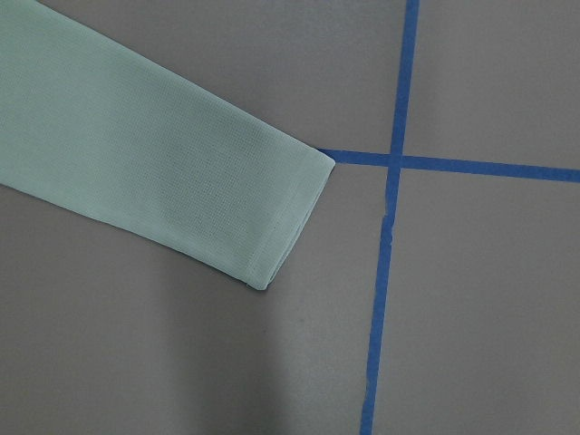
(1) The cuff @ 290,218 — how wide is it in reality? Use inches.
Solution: 1.0 in
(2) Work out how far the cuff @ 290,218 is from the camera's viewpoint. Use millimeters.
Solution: 344 mm
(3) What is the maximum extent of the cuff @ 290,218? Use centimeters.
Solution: 12.4 cm
